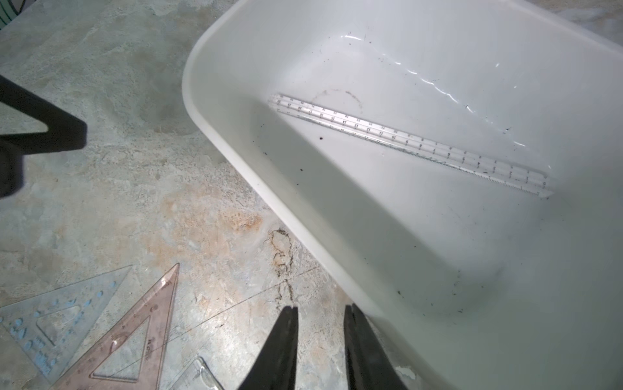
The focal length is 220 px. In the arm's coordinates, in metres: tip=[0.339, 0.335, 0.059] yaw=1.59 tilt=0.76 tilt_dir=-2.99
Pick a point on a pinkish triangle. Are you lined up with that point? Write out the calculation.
Pinkish triangle: pixel (134, 337)
Where the gripper would land if lowered straight down: (328, 297)
Gap right in the picture ~ -0.143 m
Gap up in the picture ~ -0.029 m
Picture right, in the arm's axes = (cos(yaw), sin(yaw)) = (cos(1.59), sin(1.59)) = (-0.019, 1.000)
Picture up, in the arm's axes = (-sin(yaw), cos(yaw)) = (-1.000, -0.019)
Move = gap right * picture right + gap up * picture up = -0.143 * (-0.019, 1.000) + (-0.029) * (-1.000, -0.019) = (0.032, -0.142) m
Target = tip + move = (0.339, 0.335) + (0.032, -0.142) = (0.371, 0.193) m
Length of the move = sqrt(0.032**2 + (-0.142)**2) = 0.146 m
Lined up (within 0.02 m)? 0.146 >= 0.02, so no
